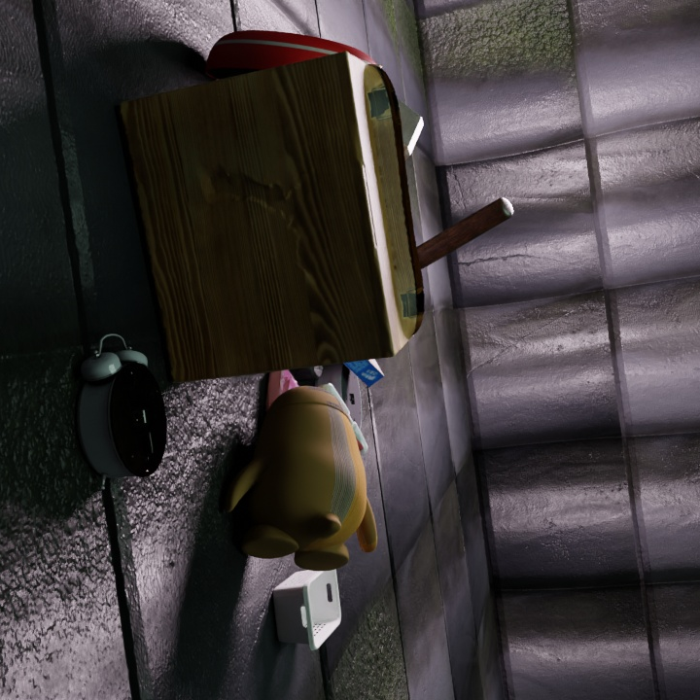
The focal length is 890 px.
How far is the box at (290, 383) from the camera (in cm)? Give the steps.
Edge pixels: (266, 400), (367, 446)
Physical span ≈ 15.0 cm
Apparent span = √((367 − 266)² + (446 − 400)²) = 111 px
Depth = focal length × physical span / apparent span = 890 × 15.0 / 111 = 120.3 cm
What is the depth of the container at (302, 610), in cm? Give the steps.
Edge pixels: (312, 570), (312, 650)
Physical span ≈ 9.9 cm
Apparent span = 650 − 570 = 80 px
Depth = focal length × physical span / apparent span = 890 × 9.9 / 80 = 110.1 cm
